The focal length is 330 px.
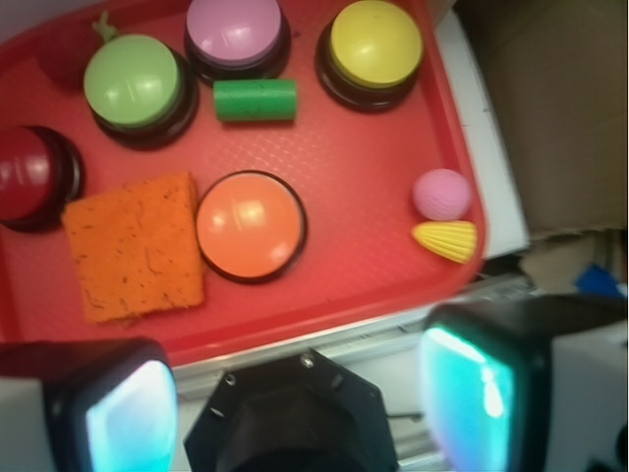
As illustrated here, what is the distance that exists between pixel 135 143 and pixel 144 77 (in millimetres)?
49

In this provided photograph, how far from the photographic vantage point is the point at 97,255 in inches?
9.63

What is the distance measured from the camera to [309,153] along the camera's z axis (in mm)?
261

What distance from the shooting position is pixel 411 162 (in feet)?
0.87

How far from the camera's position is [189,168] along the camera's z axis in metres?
0.26

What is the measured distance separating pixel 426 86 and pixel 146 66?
0.22 m

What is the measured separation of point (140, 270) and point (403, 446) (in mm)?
256

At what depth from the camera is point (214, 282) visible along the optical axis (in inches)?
10.06

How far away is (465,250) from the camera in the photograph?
240 mm

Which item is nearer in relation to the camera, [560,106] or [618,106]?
[618,106]

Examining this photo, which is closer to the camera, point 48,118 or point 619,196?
point 619,196

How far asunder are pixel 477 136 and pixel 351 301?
0.594ft

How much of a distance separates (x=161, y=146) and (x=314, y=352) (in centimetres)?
20.3

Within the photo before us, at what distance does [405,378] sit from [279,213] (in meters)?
0.17

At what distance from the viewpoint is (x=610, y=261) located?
0.812ft

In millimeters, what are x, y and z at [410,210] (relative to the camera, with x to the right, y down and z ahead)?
(91, -24, 265)

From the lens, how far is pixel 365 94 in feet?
0.81

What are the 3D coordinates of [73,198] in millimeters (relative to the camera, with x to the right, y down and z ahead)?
(-179, -34, 247)

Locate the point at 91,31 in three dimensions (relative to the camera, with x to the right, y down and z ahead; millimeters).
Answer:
(-161, -162, 232)

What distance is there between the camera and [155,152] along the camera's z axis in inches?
10.06
